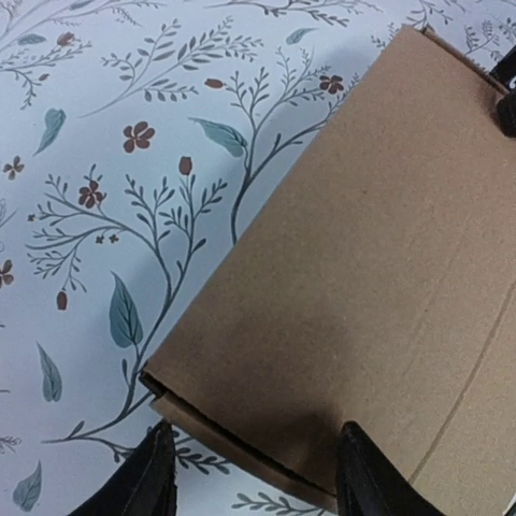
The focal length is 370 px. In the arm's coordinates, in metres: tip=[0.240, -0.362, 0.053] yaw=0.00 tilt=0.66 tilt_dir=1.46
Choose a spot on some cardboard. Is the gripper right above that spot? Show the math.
Cardboard: pixel (403, 295)
Where the gripper would land: (256, 442)
Error right in the image ≈ 0.045 m
Error up in the image ≈ 0.042 m
Image right, in the arm's axes = (cos(yaw), sin(yaw)) = (cos(0.00), sin(0.00)) = (1.000, 0.000)
Image up, in the arm's axes = (-sin(yaw), cos(yaw)) = (0.000, 1.000)
Move = error right × image right + error up × image up = 0.045 × (1.000, 0.000) + 0.042 × (0.000, 1.000) = (0.045, 0.042) m
Target = tip + move = (0.240, -0.362) + (0.045, 0.042) = (0.285, -0.320) m
Length of the move = √(0.045² + 0.042²) = 0.062 m
Lined up (within 0.02 m)? 0.062 ≥ 0.02, so no
